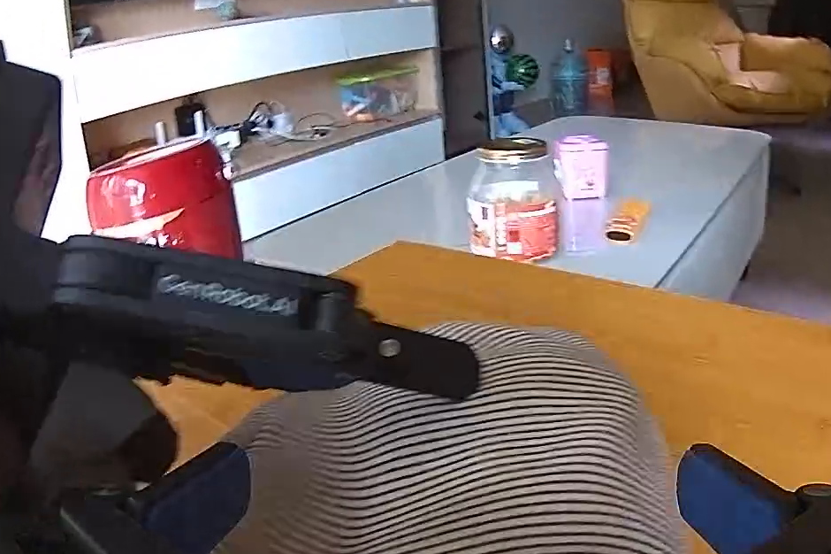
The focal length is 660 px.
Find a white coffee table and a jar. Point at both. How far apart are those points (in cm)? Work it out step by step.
White coffee table: at (673, 171), depth ≈ 105.3 cm
Jar: at (514, 210), depth ≈ 78.9 cm
Offset in the image plane ≈ 30.7 cm
Depth offset = 105.3 - 78.9 = 26.4 cm
Distance = √(offset in the image plane² + depth offset²) = √(30.7² + 26.4²) = 40.5 cm
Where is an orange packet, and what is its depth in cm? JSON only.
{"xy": [626, 218], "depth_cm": 86.6}
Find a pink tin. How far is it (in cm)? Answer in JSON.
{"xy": [583, 167], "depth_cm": 102.3}
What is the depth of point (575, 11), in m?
4.21
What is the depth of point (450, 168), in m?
1.15
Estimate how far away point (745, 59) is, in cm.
209.2
